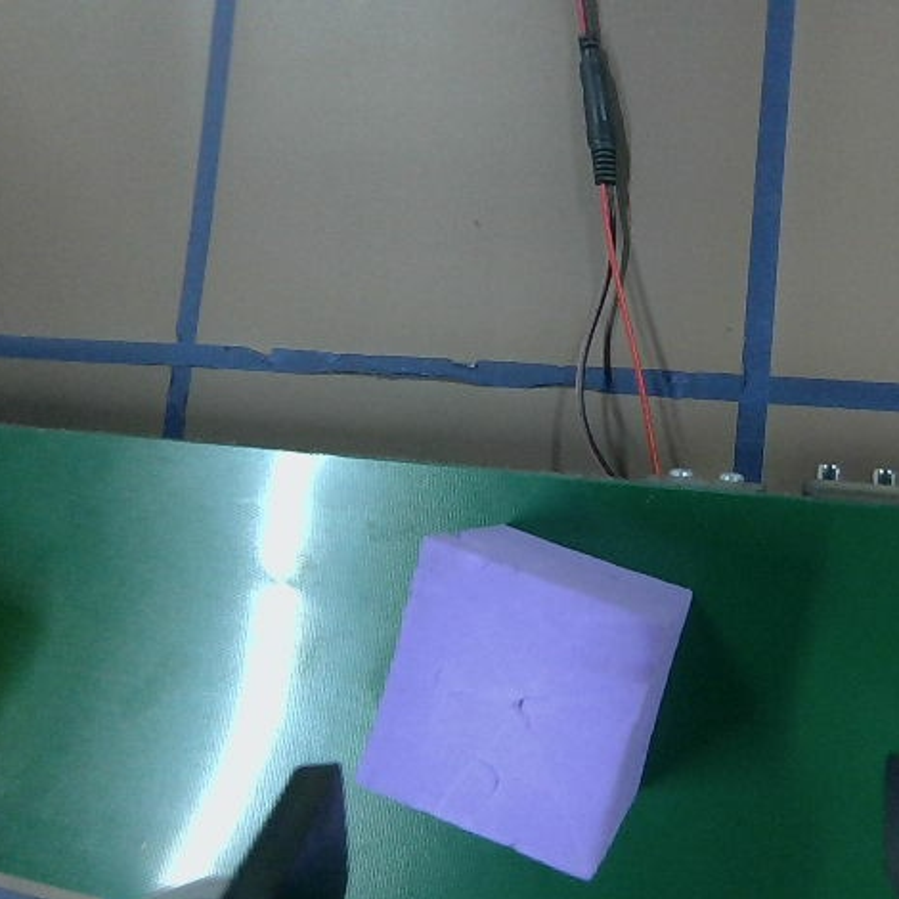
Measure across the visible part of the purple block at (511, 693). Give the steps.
Real size: about 6.3 cm
Edges: (392, 660), (653, 734)
Size in pixels = sqrt((653 - 392)^2 + (734 - 660)^2) = 271 px
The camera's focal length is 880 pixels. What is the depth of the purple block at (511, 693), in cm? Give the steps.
Depth = focal length * real size / size in pixels = 880 * 6.3 / 271 = 20.5 cm
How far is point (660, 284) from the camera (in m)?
0.33
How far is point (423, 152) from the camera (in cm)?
35.9
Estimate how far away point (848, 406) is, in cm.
31.1
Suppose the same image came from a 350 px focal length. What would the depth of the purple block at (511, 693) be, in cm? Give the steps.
Depth = focal length * real size / size in pixels = 350 * 6.3 / 271 = 8.1 cm
